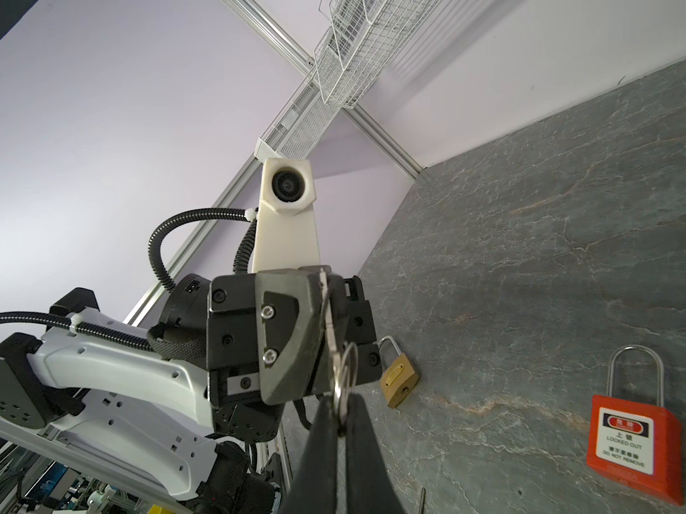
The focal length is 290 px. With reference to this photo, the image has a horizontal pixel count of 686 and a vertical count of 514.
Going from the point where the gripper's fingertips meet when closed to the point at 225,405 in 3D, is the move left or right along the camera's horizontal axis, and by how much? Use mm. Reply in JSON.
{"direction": "left", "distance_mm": 63}

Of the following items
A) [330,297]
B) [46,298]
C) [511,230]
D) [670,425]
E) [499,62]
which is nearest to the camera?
[330,297]

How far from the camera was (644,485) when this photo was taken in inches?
6.95

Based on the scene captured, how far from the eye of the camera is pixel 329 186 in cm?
81.9

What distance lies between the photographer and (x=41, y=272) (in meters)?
0.624

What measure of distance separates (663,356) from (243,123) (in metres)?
0.824

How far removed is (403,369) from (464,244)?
0.694 feet

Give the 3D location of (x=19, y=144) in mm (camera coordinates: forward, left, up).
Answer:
(607, 700, 229)

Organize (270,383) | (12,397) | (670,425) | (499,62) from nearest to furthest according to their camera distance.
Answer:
(270,383) → (670,425) → (12,397) → (499,62)

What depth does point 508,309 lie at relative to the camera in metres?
0.336

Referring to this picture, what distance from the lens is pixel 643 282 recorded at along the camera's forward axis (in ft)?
0.801

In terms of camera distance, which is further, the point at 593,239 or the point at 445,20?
the point at 445,20

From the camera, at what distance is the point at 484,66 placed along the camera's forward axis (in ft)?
1.694

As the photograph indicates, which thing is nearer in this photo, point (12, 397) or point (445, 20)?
point (12, 397)

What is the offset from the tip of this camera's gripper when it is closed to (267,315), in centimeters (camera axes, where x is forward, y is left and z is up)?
(5.8, 3.8, 1.9)

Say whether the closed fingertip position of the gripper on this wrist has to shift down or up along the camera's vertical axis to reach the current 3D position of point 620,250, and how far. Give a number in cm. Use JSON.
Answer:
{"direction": "up", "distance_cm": 5.3}

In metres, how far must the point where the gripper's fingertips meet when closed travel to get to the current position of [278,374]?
0.046

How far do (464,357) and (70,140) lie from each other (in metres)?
0.887

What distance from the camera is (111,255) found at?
0.662m

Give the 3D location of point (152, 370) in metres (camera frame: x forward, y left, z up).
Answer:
(0.271, 0.179, -0.100)

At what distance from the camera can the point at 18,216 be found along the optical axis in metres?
0.609

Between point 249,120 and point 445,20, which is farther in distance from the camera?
point 249,120

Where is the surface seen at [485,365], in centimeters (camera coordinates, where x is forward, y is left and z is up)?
(31.9, -15.5, -11.0)

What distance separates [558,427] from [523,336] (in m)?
0.084

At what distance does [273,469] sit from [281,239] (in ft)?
1.705

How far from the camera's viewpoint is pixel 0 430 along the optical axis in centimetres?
32.5

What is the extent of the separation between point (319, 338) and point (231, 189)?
2.271ft
